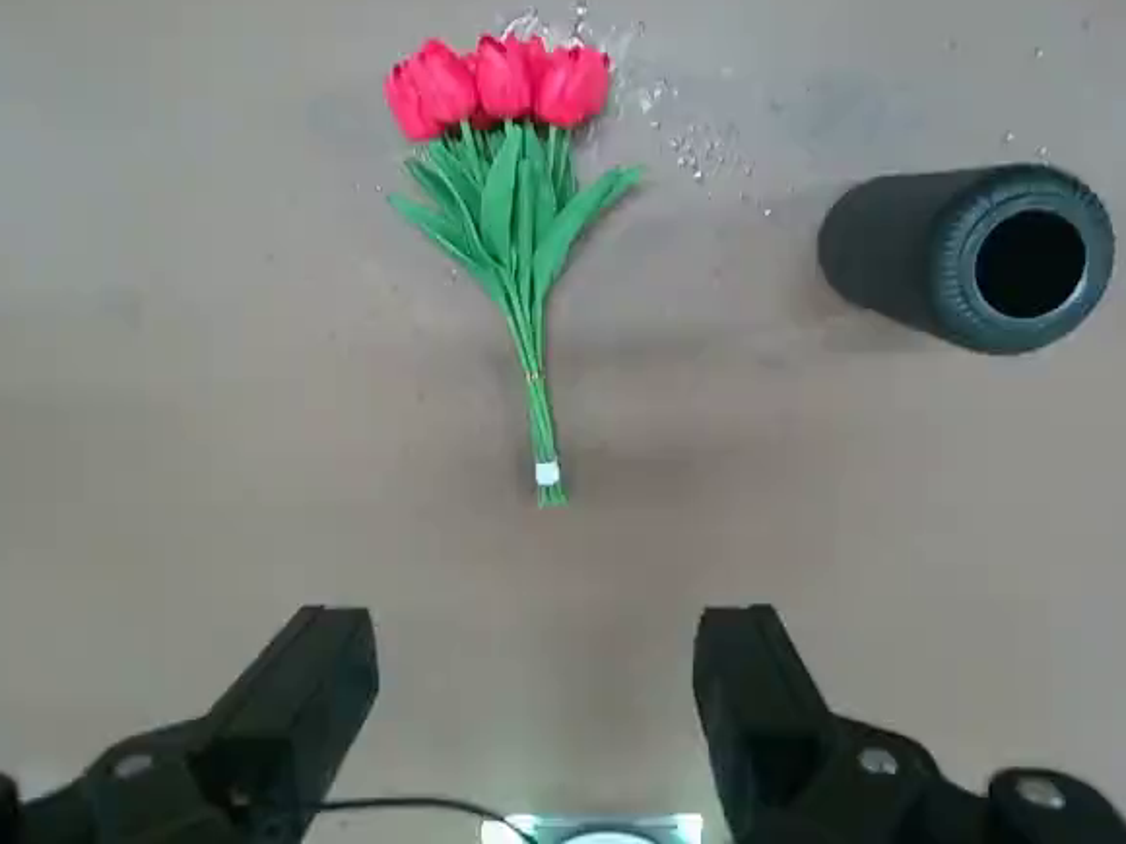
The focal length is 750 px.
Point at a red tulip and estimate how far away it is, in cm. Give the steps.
Location: (573, 82)
Endpoints: (566, 124), (579, 48)
Apparent size = sqrt((579 - 566)**2 + (124 - 48)**2) = 77 px
True size ~ 5.0 cm
Depth = focal length * true size / apparent size = 750 * 5.0 / 77 = 48.7 cm
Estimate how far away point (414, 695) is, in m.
0.635
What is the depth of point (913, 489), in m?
0.591
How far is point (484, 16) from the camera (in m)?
0.510
